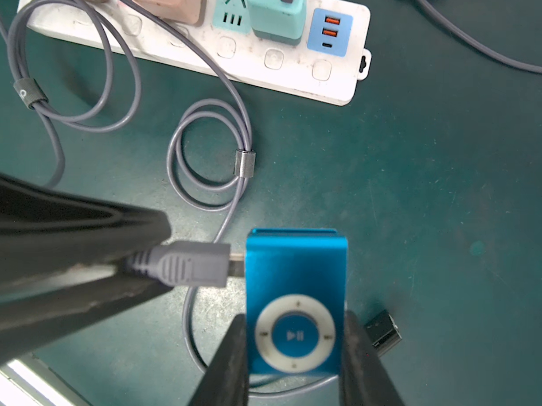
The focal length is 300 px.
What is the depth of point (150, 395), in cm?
28.5
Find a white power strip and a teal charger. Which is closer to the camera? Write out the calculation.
White power strip: pixel (292, 70), depth ≈ 25.8 cm
Teal charger: pixel (277, 20), depth ≈ 22.1 cm
Compare the depths: 22.1 < 25.8
Answer: teal charger
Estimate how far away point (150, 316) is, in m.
0.286
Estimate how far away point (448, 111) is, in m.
0.282
